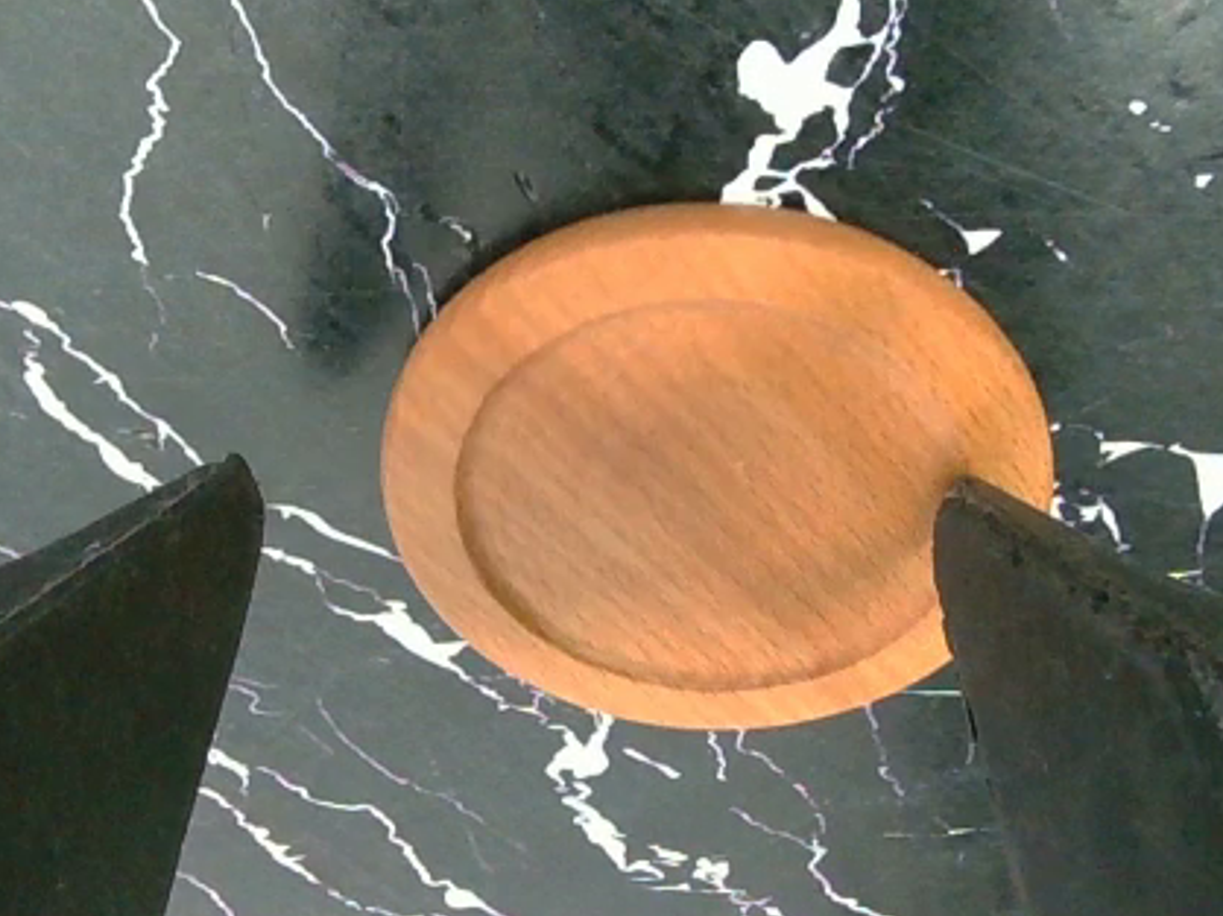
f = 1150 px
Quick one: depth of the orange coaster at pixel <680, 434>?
139 mm

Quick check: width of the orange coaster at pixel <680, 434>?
85 mm

